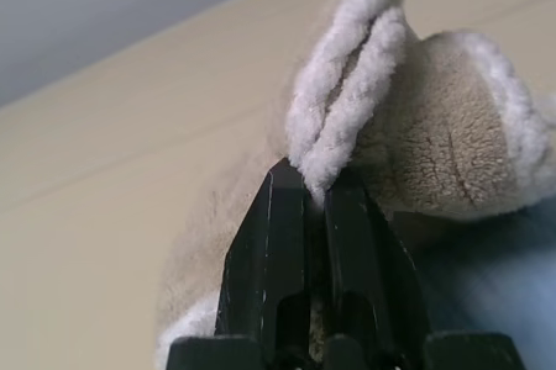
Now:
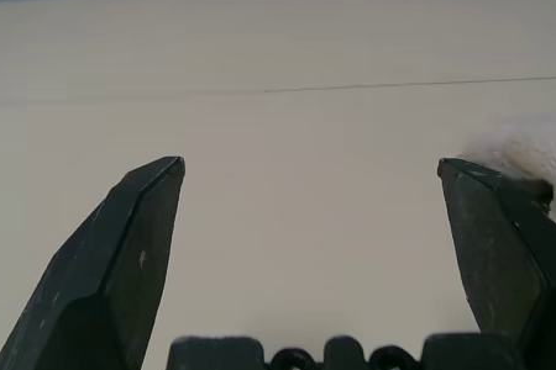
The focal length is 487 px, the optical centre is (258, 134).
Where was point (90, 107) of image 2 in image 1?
[75, 187]
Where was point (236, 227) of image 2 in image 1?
[165, 264]
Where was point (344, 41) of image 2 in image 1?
[270, 59]
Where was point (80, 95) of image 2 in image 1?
[68, 177]
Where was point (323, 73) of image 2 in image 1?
[248, 99]
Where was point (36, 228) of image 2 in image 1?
[36, 303]
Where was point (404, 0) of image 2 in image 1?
out of view
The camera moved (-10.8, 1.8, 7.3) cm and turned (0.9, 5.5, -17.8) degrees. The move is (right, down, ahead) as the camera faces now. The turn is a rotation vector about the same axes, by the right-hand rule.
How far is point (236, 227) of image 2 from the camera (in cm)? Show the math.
Same point in image 1: (165, 264)
Lens distortion: small
Corrected for the turn = (165, 264) rotated by (-0.9, -5.5, 17.8) degrees = (78, 233)
Disparity in x = 78 - 236 = -158 px
Pixels from centre = 78 - 258 = -180 px
Depth = (focal length × move right - pixels from centre × move ahead) / disparity = (487 × (-10.8) - (-180) × 7.3) / (-158) = (-5259.6 - (-1314)) / (-158) = -3945.6 / (-158) = 25.0 cm
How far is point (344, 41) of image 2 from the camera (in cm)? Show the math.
Same point in image 1: (270, 59)
Lens distortion: small
Corrected for the turn = (270, 59) rotated by (-0.9, -5.5, 17.8) degrees = (245, 67)
Disparity in x = 245 - 344 = -99 px
Pixels from centre = 245 - 258 = -13 px
Depth = (focal length × move right - pixels from centre × move ahead) / disparity = (487 × (-10.8) - (-13) × 7.3) / (-99) = (-5259.6 - (-94.9)) / (-99) = -5164.7 / (-99) = 52.2 cm
